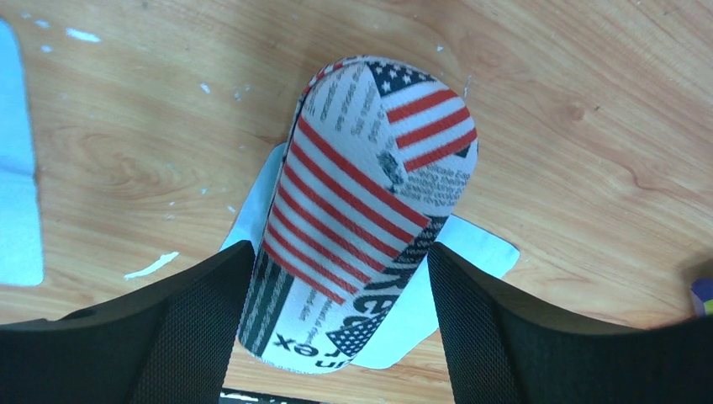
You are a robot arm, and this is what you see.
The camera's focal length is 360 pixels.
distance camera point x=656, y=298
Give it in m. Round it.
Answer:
The camera sees point x=656, y=298 at a depth of 0.23 m.
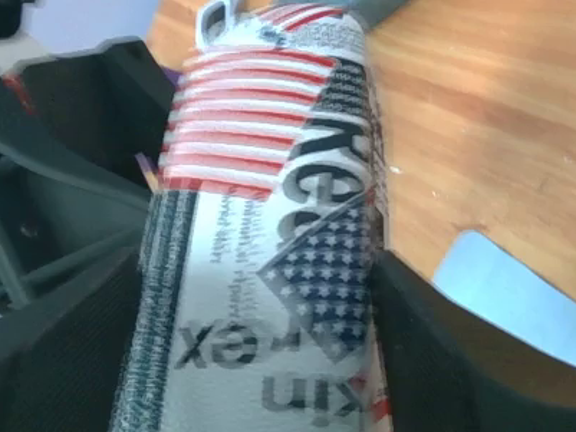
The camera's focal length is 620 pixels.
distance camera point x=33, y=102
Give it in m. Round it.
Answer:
The camera sees point x=33, y=102 at a depth of 0.23 m.
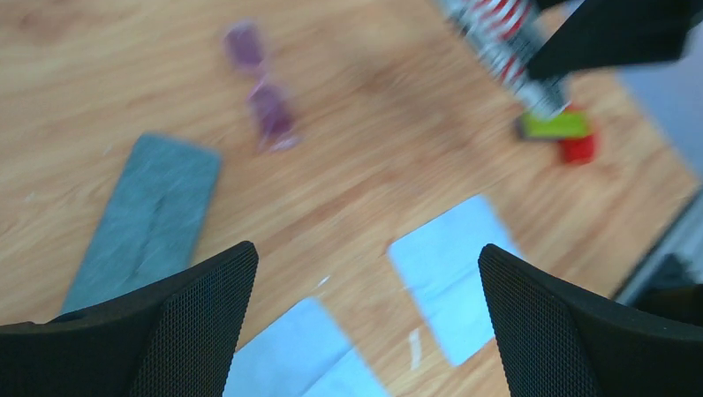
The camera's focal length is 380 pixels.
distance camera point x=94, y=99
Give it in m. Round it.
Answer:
The camera sees point x=94, y=99 at a depth of 0.35 m.
